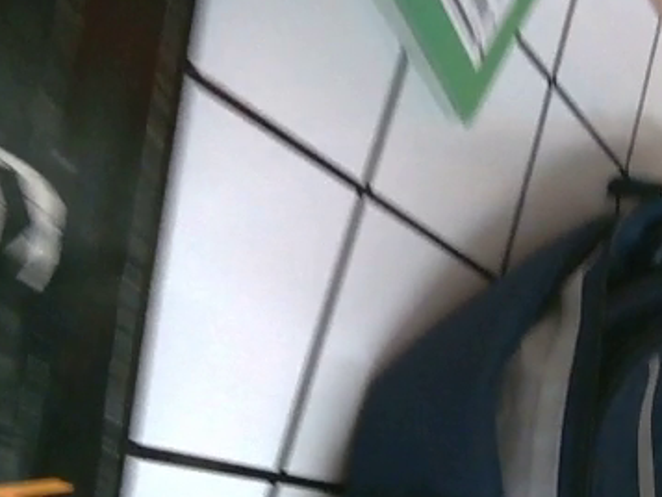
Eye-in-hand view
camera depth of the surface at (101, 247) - 0.170 meters
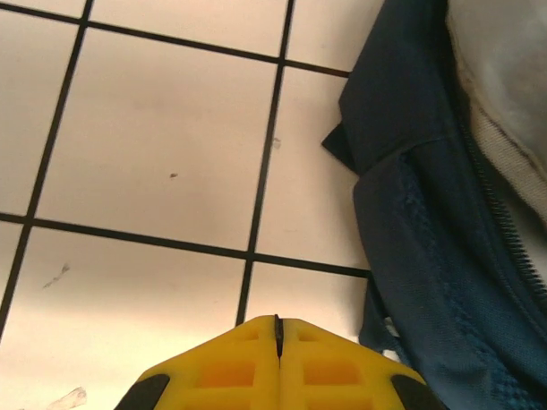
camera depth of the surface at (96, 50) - 0.171 meters
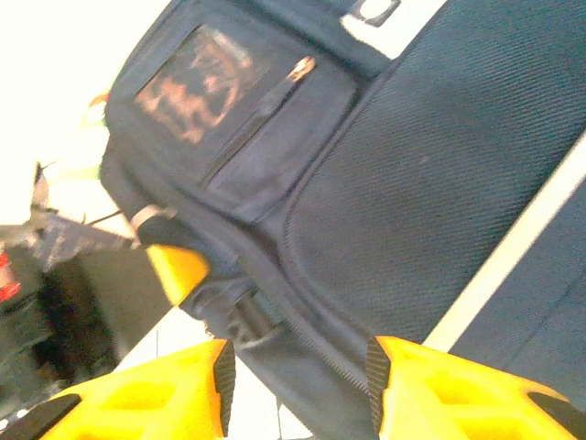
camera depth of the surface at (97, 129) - 0.396 meters
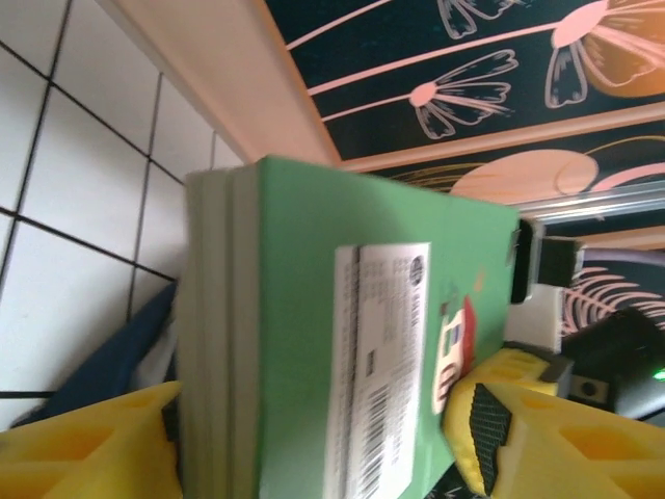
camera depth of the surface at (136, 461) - 0.068 meters
